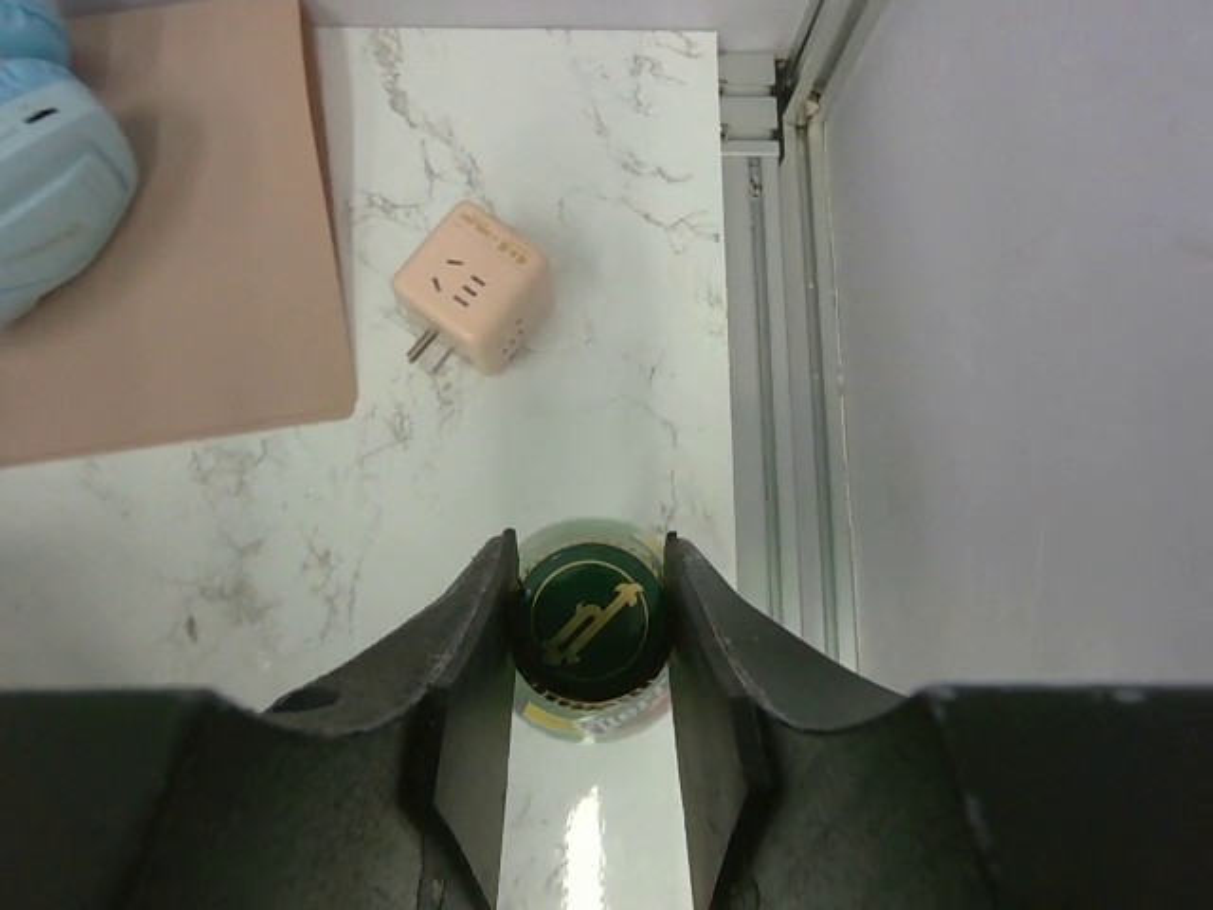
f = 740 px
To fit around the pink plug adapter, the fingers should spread 6.8 cm.
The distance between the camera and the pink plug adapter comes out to 34.5 cm.
